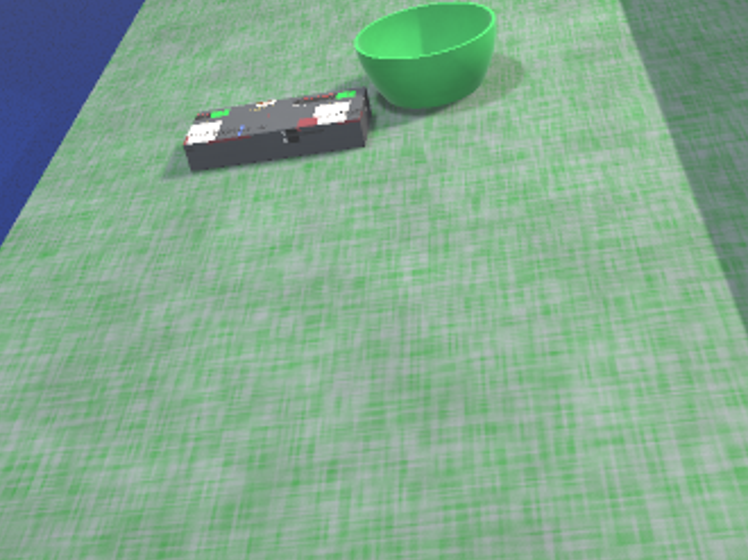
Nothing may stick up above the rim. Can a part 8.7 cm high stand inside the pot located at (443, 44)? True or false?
false
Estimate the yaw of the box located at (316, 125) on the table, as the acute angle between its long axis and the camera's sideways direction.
5 degrees
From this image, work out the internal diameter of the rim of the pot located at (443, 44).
10.2 cm
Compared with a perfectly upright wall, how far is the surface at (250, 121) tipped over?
89 degrees
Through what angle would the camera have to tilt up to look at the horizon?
31 degrees
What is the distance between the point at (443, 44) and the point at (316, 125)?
15.8 cm
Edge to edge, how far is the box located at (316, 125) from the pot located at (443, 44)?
0.8 cm
